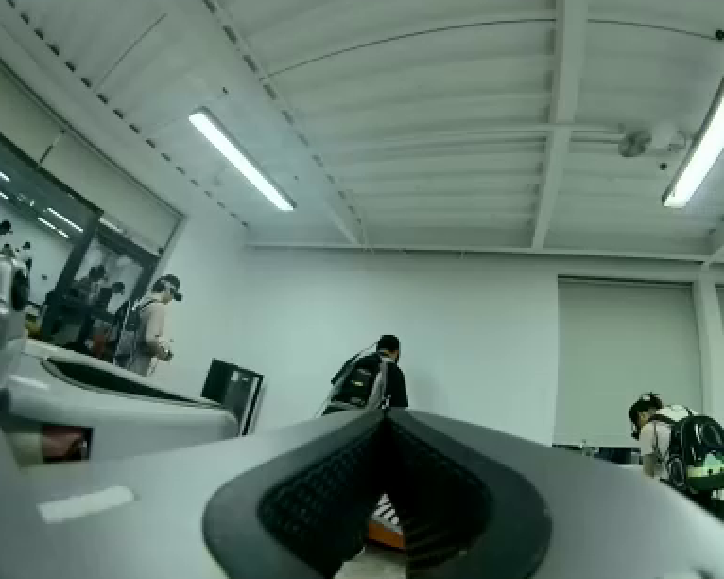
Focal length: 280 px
> Estimate the true distance between pixel 437,67 and pixel 169,366. A rough figure will do.
4.1 m
> How far away from the viewer does pixel 437,67 sit? A rough figure will do.
1.3 m
> What's the range from the camera to pixel 169,366? A rough figure will do.
3.2 m
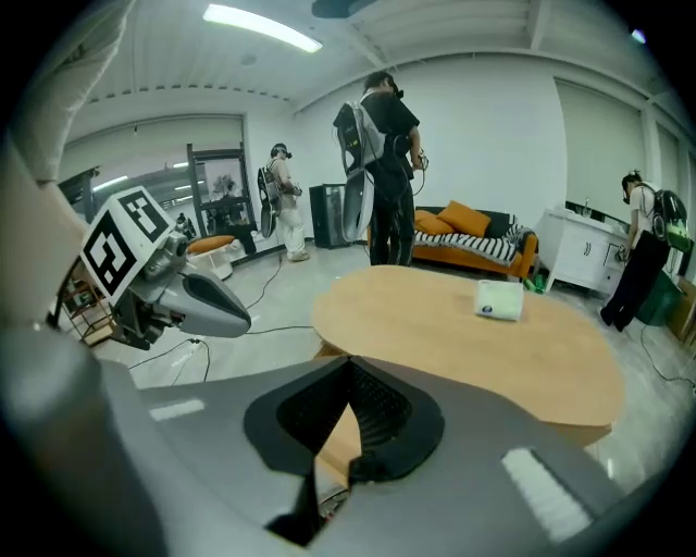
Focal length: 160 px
> Estimate the true distance between pixel 357,314 and pixel 214,310. A rough figure will do.
0.4 m
> How far away from the viewer does pixel 324,153 sit? A rough figure will do.
2.4 m
> What's the range from the camera to pixel 268,250? A rough figure will do.
2.9 m
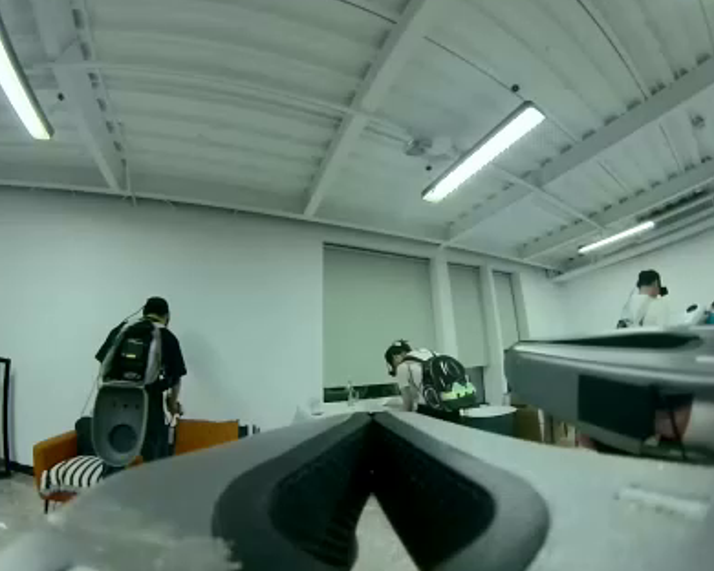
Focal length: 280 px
> Estimate the true distance between pixel 451,323 and pixel 292,196. A rough figure will do.
2.4 m
> How far away from the viewer does pixel 359,227 sit? A rough figure will do.
3.0 m
> What's the range from the camera to pixel 292,196? A rough figure will do.
2.8 m
